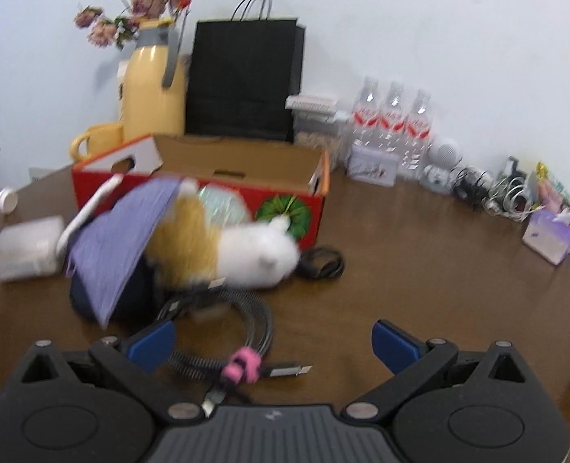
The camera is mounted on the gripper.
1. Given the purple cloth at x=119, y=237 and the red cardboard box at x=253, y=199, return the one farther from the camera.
The red cardboard box is the farther one.
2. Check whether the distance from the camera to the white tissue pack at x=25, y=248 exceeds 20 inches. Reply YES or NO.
NO.
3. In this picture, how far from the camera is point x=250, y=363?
Close to 7.1 inches.
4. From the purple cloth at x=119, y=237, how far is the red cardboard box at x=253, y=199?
approx 6.1 inches
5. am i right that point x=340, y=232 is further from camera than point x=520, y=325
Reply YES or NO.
YES.
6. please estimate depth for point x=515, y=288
12.7 inches.
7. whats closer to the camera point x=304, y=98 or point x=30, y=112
That's point x=304, y=98.
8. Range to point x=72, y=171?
I'd estimate 12.7 inches.
